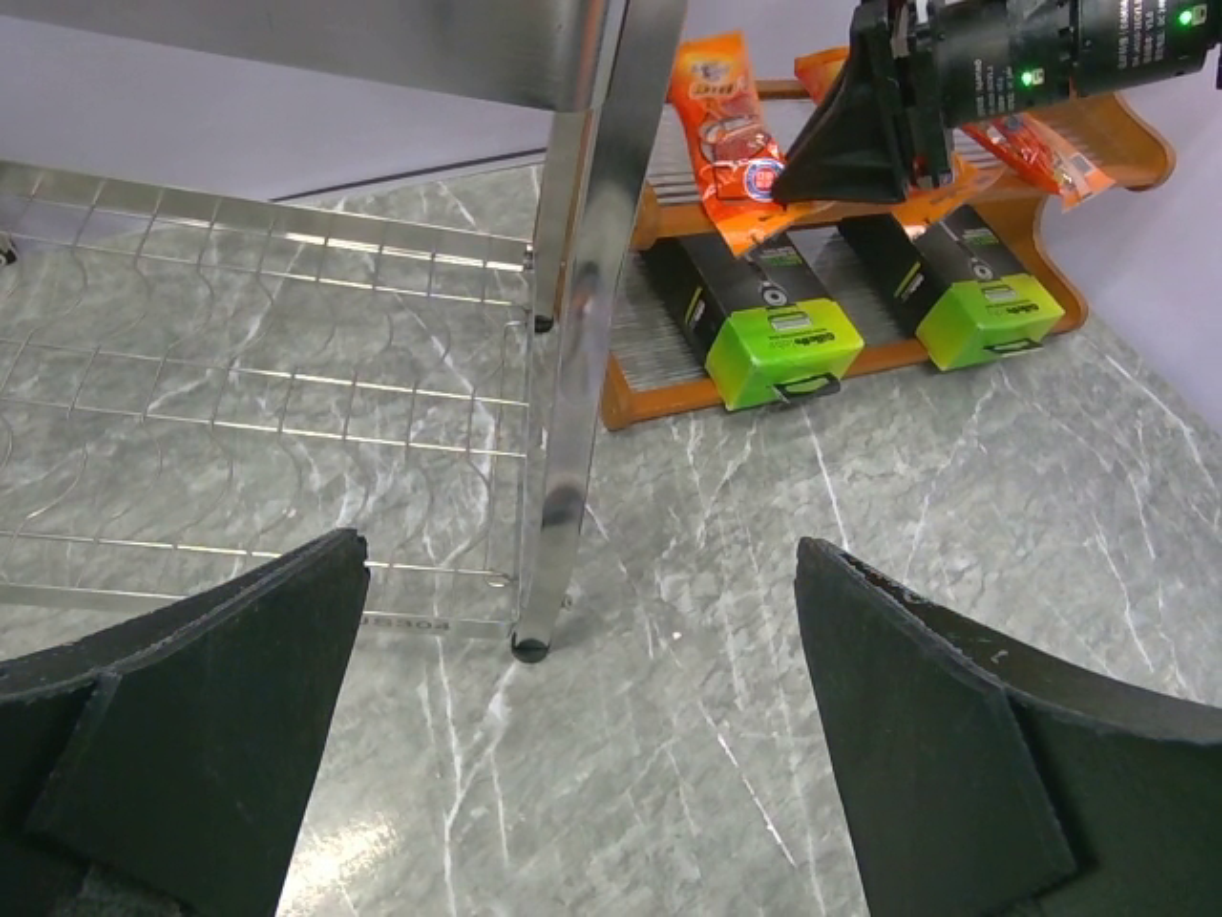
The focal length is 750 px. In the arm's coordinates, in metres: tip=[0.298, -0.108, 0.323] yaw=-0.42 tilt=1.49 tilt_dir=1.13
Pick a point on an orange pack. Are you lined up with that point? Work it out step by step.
Orange pack: pixel (736, 153)
Spot straight below the gripper: (488, 820)
Offset right in the picture ≈ 0.099 m
Offset up in the picture ≈ 0.335 m
Picture right, in the arm's axes = (cos(yaw), sin(yaw)) = (cos(-0.42), sin(-0.42)) = (0.913, -0.408)
Picture up, in the arm's axes = (-sin(yaw), cos(yaw)) = (0.408, 0.913)
Move = offset right * picture right + offset up * picture up = 0.099 * (0.913, -0.408) + 0.335 * (0.408, 0.913) = (0.227, 0.265) m
Goal = tip + move = (0.298, -0.108) + (0.227, 0.265) = (0.525, 0.157) m
Distance to move = sqrt(0.227^2 + 0.265^2) = 0.349 m
Lined up (within 0.02 m)? 0.349 >= 0.02, so no
